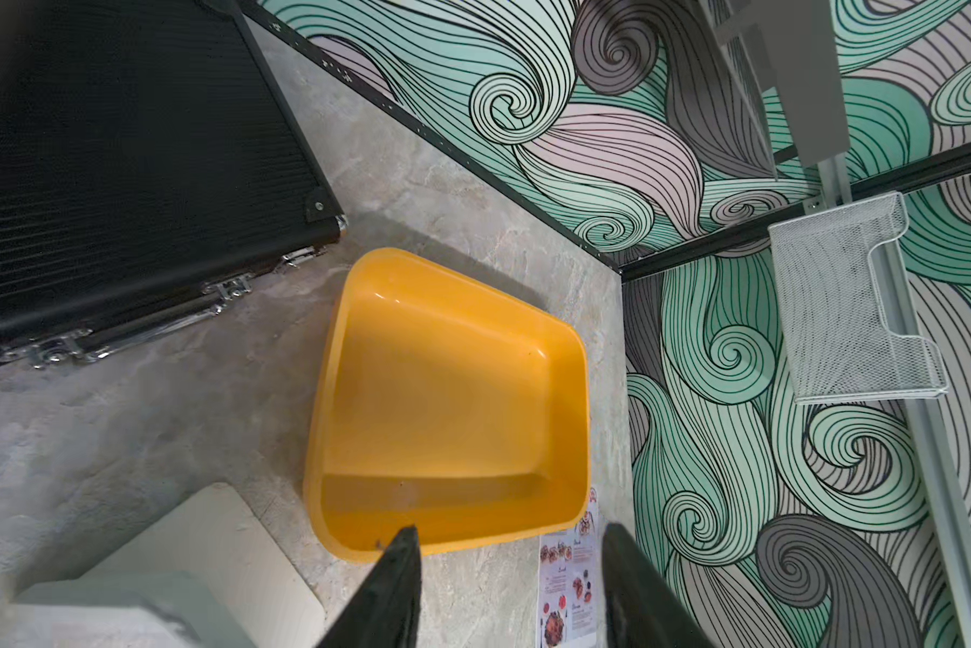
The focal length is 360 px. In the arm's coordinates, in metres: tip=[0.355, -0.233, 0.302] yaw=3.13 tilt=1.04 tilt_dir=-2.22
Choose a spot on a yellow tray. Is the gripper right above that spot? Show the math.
Yellow tray: pixel (451, 430)
Spot straight below the gripper: (254, 479)
Error right in the picture ~ 0.187 m
Error up in the picture ~ 0.041 m
Picture right, in the arm's axes = (cos(yaw), sin(yaw)) = (cos(3.13), sin(3.13)) = (-1.000, 0.012)
Picture up, in the arm's axes = (-sin(yaw), cos(yaw)) = (-0.012, -1.000)
Move = error right * picture right + error up * picture up = 0.187 * (-1.000, 0.012) + 0.041 * (-0.012, -1.000) = (-0.187, -0.039) m
New position = tip + move = (0.355, -0.233) + (-0.187, -0.039) = (0.168, -0.272) m
Distance to move = sqrt((-0.187)**2 + (-0.039)**2) = 0.191 m
Lined up (within 0.02 m)? 0.191 >= 0.02, so no
